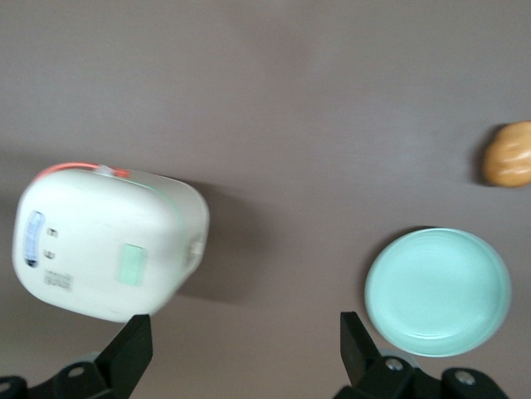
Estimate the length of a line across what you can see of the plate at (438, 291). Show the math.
True size ≈ 19.8 cm
Opposite edges: (438, 228), (438, 357)
Size in pixels = 357 - 228 = 129 px
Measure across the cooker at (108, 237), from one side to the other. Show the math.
True size ≈ 17.2 cm
Opposite edges: (93, 316), (122, 170)
Size in pixels = √((122 - 93)² + (316 - 170)²) = 149 px
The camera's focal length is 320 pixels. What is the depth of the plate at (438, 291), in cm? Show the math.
Distance = focal length · true size / size in pixels = 320 · 19.8 / 129 = 49.1 cm
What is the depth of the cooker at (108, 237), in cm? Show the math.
Distance = focal length · true size / size in pixels = 320 · 17.2 / 149 = 36.9 cm
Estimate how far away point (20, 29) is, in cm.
51.4
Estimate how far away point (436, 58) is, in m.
0.458
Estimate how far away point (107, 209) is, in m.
0.336
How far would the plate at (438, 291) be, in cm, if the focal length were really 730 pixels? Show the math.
Distance = focal length · true size / size in pixels = 730 · 19.8 / 129 = 112.0 cm
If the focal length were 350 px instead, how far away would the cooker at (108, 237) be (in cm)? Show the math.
Distance = focal length · true size / size in pixels = 350 · 17.2 / 149 = 40.4 cm
